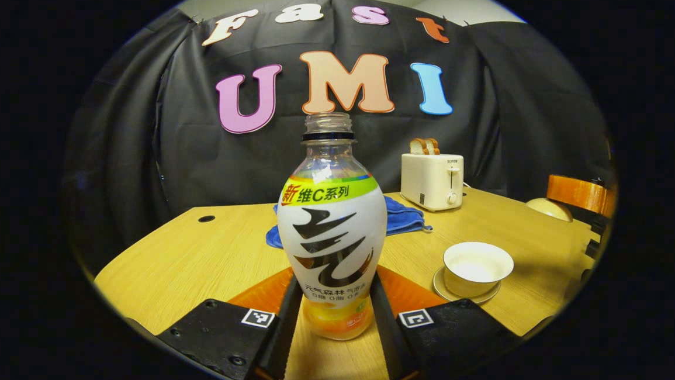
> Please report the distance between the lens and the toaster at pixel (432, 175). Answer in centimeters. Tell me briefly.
Roughly 48.2 cm.
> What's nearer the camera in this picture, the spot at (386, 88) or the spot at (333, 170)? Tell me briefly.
Closer: the spot at (333, 170)
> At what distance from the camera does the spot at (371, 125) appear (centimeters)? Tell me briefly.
The depth is 75.3 cm.
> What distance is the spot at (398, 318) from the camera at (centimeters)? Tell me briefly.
Close to 6.6 cm.
